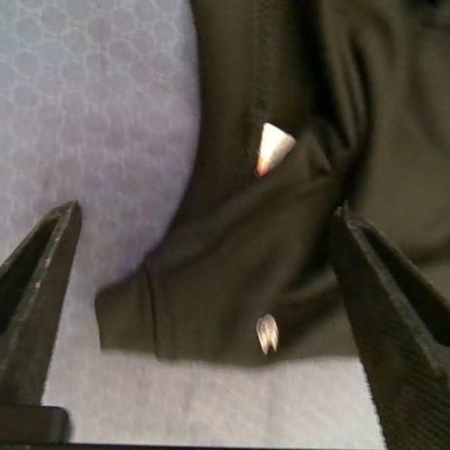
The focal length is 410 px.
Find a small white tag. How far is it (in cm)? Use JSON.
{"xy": [278, 141], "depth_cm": 13.7}
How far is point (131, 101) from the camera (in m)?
0.125
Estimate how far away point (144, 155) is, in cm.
13.0
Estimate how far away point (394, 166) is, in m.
0.148
